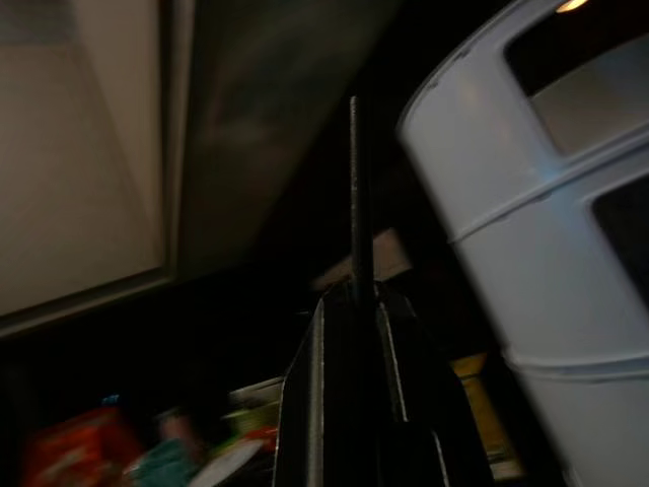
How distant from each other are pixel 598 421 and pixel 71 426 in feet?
3.42

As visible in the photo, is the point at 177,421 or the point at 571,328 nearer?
the point at 571,328

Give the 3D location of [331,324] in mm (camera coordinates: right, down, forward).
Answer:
(1, 17, 79)

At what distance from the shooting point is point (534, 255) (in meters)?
0.23

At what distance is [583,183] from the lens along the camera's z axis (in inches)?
7.92

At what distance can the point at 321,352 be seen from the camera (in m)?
0.07

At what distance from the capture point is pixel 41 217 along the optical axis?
89.5cm

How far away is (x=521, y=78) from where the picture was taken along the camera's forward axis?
0.727 ft

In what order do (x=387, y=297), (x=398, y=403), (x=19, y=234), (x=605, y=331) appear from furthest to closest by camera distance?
(x=19, y=234) → (x=605, y=331) → (x=387, y=297) → (x=398, y=403)

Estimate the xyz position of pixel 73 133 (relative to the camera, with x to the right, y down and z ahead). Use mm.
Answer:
(-526, -212, 855)

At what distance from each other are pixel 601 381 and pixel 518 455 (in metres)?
0.31

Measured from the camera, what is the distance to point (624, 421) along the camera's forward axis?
0.21m

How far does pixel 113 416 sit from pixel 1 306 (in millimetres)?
338

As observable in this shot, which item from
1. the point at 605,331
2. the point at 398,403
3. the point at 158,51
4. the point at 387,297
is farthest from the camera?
the point at 158,51

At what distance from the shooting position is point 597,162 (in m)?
0.20

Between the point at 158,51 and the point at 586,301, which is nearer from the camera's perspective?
the point at 586,301

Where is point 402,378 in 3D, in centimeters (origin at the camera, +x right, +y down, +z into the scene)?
(1.3, 2.4, 6.9)

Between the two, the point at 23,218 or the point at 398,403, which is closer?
the point at 398,403

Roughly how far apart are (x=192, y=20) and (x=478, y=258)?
1.000ft

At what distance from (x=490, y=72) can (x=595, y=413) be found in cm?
19.6

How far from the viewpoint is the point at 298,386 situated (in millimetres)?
69

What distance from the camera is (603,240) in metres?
0.20

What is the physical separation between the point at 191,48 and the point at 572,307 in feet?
1.21
